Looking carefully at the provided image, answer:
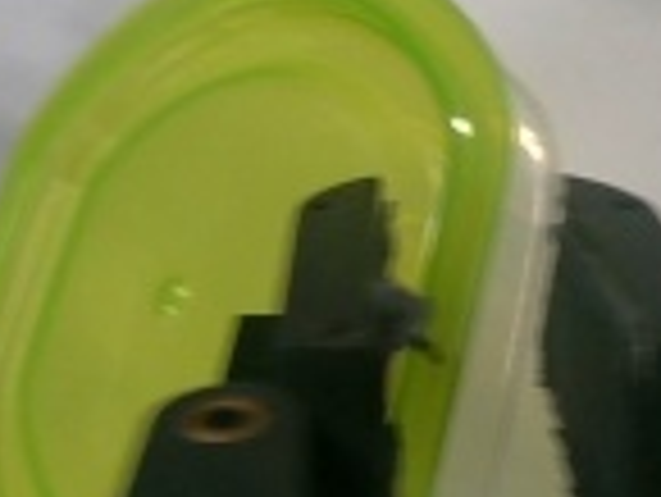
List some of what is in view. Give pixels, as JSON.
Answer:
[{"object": "bowl", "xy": [193, 275]}]

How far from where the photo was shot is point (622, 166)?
16.6cm

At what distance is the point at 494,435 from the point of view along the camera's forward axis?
6.54 inches

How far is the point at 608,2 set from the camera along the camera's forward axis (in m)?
0.18

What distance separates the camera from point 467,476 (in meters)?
0.17
